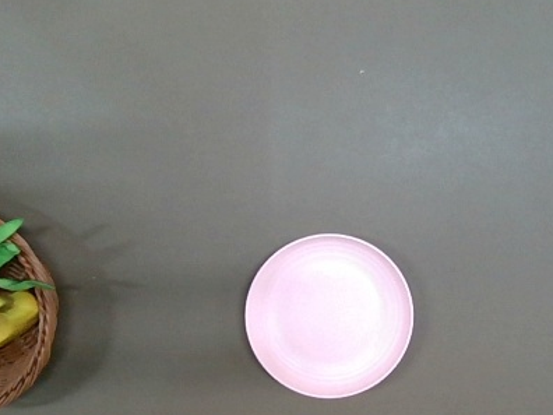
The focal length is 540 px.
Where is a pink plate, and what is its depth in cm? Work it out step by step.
Position in the image: (328, 315)
Edge pixels: (245, 316), (414, 316)
Apparent size = 414 - 245 = 169 px
Physical size ~ 19.9 cm
Depth = focal length * physical size / apparent size = 540 * 19.9 / 169 = 63.6 cm
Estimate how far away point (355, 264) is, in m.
0.641
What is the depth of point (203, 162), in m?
0.631
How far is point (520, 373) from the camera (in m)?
0.677
